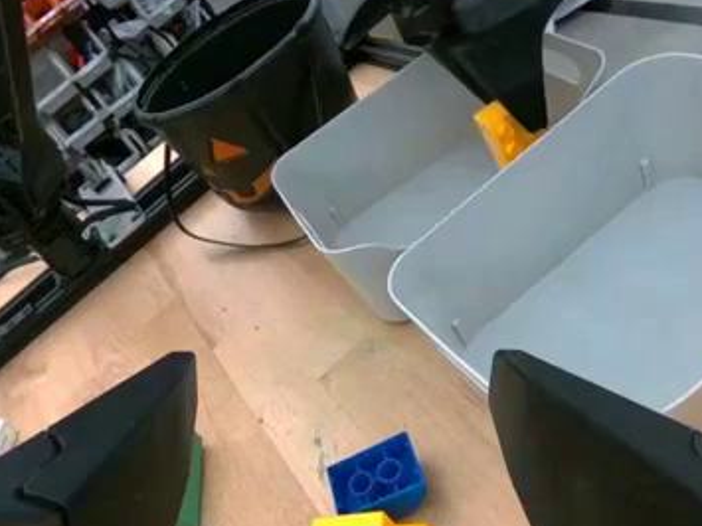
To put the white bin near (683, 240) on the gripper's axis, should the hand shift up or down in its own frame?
It's down.

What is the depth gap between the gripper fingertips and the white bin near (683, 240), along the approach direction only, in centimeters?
Estimated 22.9 centimeters.

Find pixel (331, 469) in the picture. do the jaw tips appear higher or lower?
In the picture, the jaw tips appear higher than pixel (331, 469).

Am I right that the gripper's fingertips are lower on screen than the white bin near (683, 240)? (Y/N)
Y.

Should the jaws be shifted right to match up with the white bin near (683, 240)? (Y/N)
Y

